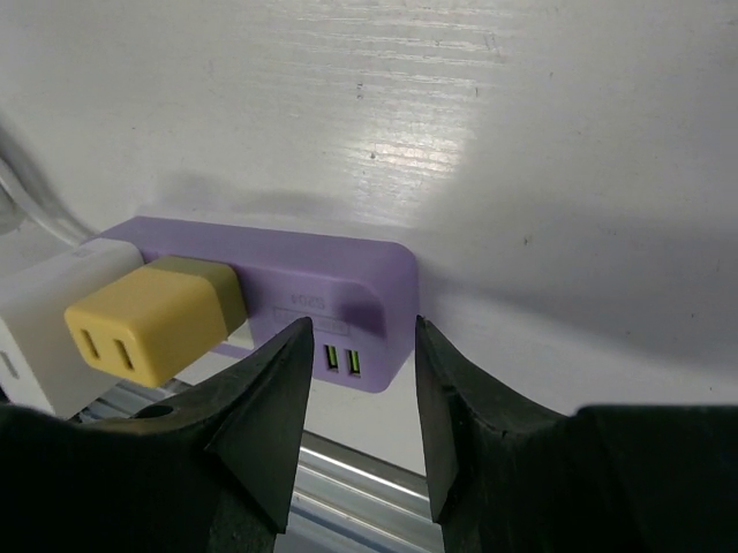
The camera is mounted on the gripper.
Down or up in the picture: which way must the purple power strip go to end up at the white plug seen at (44,373)?
down
In this image, would the yellow plug seen at (147,325) be right or left of the purple power strip?
left
Is the yellow plug seen at (147,325) over 1.3 inches across? (yes/no)
yes
